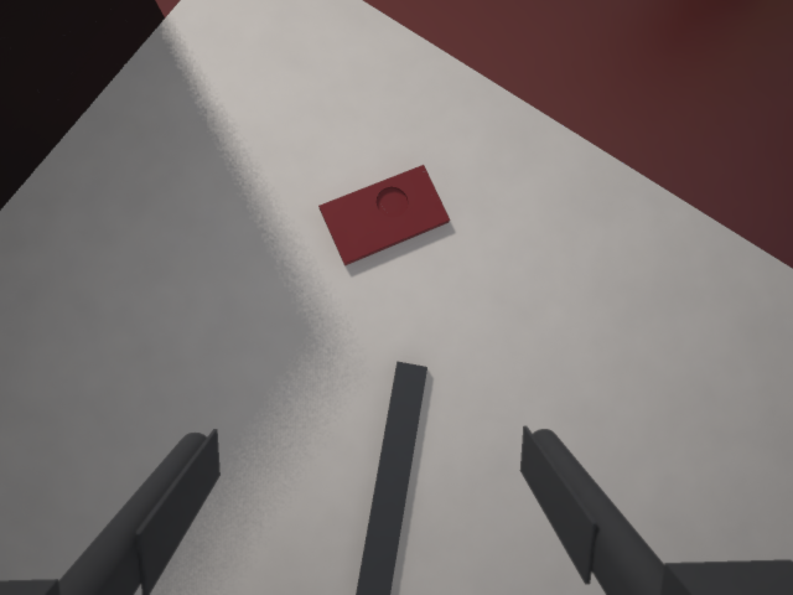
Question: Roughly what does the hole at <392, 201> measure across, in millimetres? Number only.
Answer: 28

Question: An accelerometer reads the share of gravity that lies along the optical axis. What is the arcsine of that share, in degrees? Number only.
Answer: 80

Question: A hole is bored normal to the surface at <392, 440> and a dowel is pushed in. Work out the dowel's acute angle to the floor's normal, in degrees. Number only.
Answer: 1

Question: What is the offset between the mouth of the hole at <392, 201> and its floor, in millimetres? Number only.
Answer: 3

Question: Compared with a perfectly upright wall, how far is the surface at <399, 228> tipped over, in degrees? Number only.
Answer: 90

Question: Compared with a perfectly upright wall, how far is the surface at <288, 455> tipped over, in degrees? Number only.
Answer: 90

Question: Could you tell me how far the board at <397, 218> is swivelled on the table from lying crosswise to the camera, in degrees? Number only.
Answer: 24

